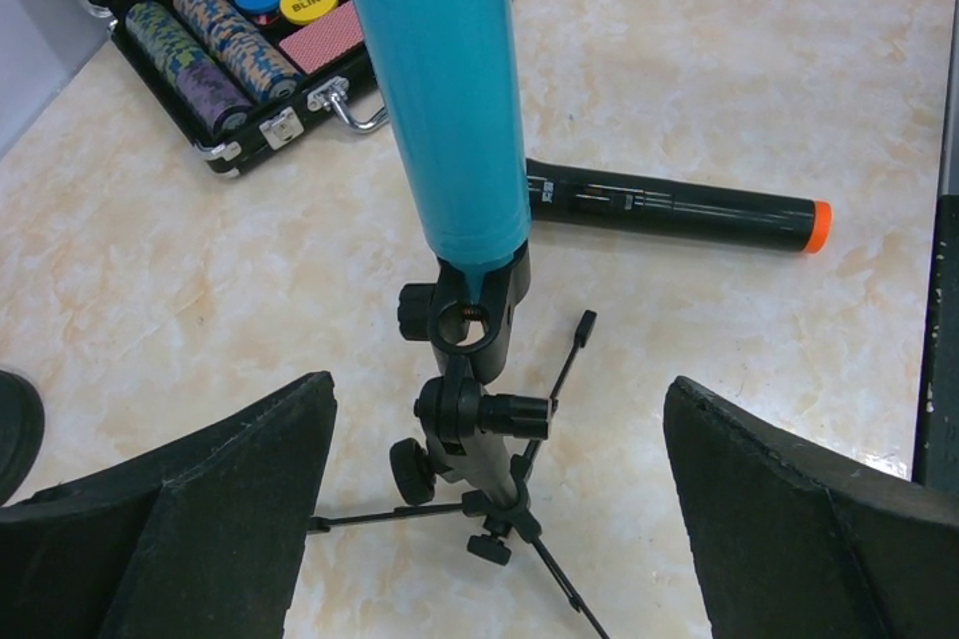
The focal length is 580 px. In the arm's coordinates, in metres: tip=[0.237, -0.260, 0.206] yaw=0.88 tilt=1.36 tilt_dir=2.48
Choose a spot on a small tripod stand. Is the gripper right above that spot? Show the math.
Small tripod stand: at (469, 418)
Spot straight below the gripper: (494, 396)
Offset right in the image ~ -0.006 m
Offset up in the image ~ -0.007 m
Image right, in the arm's axes = (cos(yaw), sin(yaw)) = (cos(0.88), sin(0.88)) = (0.637, 0.771)
Image up, in the arm's axes = (-sin(yaw), cos(yaw)) = (-0.771, 0.637)
Move = offset right * image right + offset up * image up = -0.006 * (0.637, 0.771) + (-0.007) * (-0.771, 0.637) = (0.002, -0.009) m
Target = tip + move = (0.237, -0.260) + (0.002, -0.009) = (0.239, -0.269) m
Length of the move = sqrt(0.002**2 + (-0.009)**2) = 0.009 m
Lined up (within 0.02 m)? 0.009 < 0.02, so yes
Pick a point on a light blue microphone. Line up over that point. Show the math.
Light blue microphone: at (438, 35)
Spot straight below the gripper: (494, 396)
Offset right in the image ~ -0.001 m
Offset up in the image ~ 0.050 m
Image right, in the arm's axes = (cos(yaw), sin(yaw)) = (cos(0.88), sin(0.88)) = (0.637, 0.771)
Image up, in the arm's axes = (-sin(yaw), cos(yaw)) = (-0.771, 0.637)
Move = offset right * image right + offset up * image up = -0.001 * (0.637, 0.771) + 0.050 * (-0.771, 0.637) = (-0.039, 0.031) m
Target = tip + move = (0.237, -0.260) + (-0.039, 0.031) = (0.198, -0.229) m
Length of the move = sqrt((-0.039)**2 + 0.031**2) = 0.050 m
Lined up to begin with (within 0.02 m)? 0.050 >= 0.02, so no
